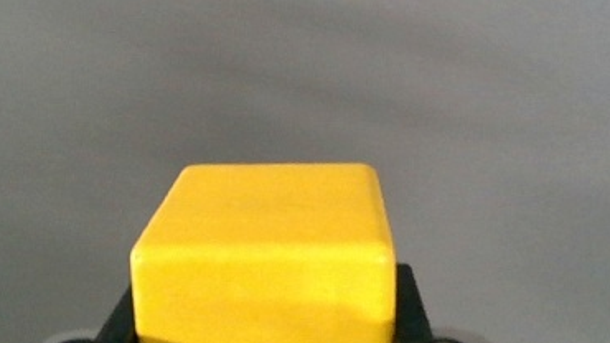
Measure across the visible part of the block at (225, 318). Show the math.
Physical size ≈ 4.9 cm
Edges: (134, 318), (394, 318)
Size in the image = 394 - 134 = 260 px
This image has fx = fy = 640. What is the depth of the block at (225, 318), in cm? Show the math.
Distance from the camera = focal length * physical size / size in the image = 640 * 4.9 / 260 = 12.1 cm
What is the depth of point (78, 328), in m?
0.419
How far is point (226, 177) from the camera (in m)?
0.156
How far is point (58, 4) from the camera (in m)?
0.362
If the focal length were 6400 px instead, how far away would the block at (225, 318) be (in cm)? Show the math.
Distance from the camera = focal length * physical size / size in the image = 6400 * 4.9 / 260 = 120.6 cm
